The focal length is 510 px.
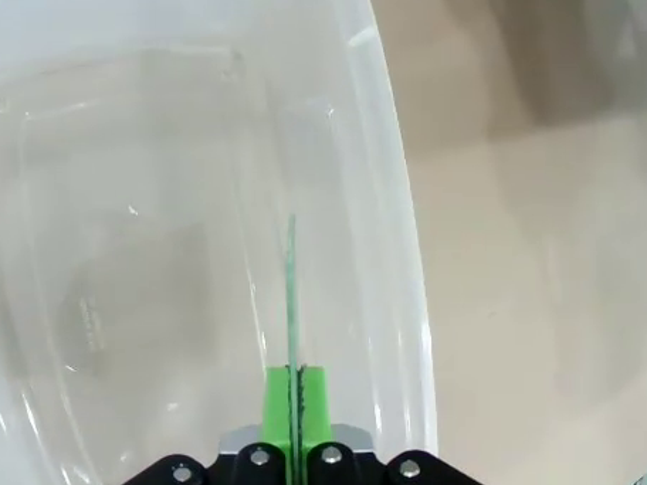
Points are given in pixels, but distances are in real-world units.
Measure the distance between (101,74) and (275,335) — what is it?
17.7cm

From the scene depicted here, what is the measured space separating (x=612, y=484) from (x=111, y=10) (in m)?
0.612

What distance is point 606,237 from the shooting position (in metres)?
0.414

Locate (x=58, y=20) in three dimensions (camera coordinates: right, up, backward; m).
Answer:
(-0.124, 0.105, -0.203)

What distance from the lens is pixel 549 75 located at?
1.247 feet

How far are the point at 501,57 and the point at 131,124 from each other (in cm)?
27.2

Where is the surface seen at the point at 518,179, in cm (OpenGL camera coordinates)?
(14.8, 4.7, -36.7)

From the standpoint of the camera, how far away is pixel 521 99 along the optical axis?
14.43 inches

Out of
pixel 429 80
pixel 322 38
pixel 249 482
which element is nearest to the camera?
pixel 249 482

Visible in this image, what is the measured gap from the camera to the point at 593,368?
418 millimetres

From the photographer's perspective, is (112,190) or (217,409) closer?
(112,190)

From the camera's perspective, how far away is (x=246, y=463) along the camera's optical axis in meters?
0.105

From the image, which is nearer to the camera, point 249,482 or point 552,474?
point 249,482

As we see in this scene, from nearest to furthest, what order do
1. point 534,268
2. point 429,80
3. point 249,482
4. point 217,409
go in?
point 249,482
point 217,409
point 429,80
point 534,268

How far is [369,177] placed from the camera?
0.214 metres

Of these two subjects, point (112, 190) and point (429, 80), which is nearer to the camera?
point (112, 190)

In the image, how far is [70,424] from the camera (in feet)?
0.814

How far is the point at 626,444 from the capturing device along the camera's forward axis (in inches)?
17.99

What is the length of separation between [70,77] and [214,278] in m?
0.137

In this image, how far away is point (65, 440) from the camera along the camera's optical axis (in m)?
0.247

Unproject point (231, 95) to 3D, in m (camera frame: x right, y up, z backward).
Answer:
(-0.051, 0.083, -0.277)

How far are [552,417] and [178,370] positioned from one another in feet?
1.045

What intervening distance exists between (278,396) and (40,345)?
0.581 ft
